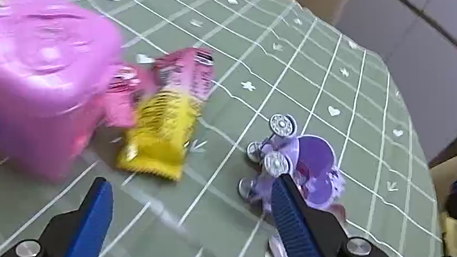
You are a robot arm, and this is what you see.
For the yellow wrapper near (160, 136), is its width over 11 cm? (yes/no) No
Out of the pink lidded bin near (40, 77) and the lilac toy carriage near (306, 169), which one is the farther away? Looks like the lilac toy carriage.
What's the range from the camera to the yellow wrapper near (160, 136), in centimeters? 23.5 cm, roughly.
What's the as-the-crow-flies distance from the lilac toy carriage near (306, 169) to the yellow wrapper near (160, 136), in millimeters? I get 118 mm.
